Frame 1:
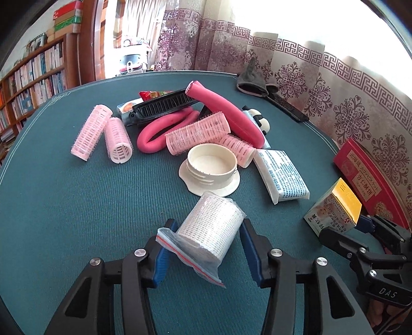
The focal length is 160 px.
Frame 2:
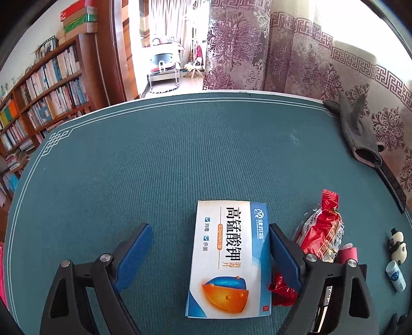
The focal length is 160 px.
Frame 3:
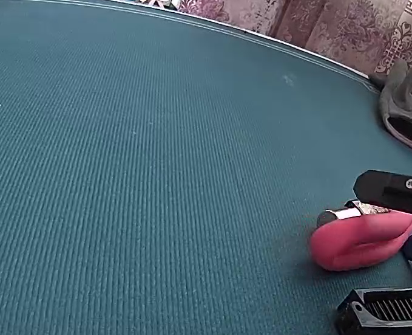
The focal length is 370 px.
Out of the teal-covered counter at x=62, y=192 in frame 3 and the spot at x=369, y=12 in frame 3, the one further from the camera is the spot at x=369, y=12 in frame 3.
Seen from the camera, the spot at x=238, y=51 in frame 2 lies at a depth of 25.2 cm.
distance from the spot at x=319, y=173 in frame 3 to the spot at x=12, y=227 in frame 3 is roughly 20.8 cm
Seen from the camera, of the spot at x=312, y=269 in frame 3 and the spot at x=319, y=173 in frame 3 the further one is the spot at x=319, y=173 in frame 3.
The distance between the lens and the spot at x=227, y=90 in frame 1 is 36.2 cm.
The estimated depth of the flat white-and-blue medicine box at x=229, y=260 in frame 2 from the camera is 9.2 cm.
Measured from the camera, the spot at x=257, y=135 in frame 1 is 17.9 cm away.
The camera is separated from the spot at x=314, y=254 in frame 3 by 18.1 cm.
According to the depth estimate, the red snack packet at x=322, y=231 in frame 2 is 9.7 cm from the camera.
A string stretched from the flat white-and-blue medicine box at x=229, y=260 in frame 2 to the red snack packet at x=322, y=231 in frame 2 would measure 7.7 cm.
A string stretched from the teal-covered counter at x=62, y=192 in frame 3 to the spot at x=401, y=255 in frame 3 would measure 21.6 cm.
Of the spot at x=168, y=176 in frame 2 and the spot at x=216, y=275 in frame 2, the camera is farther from the spot at x=168, y=176 in frame 2.
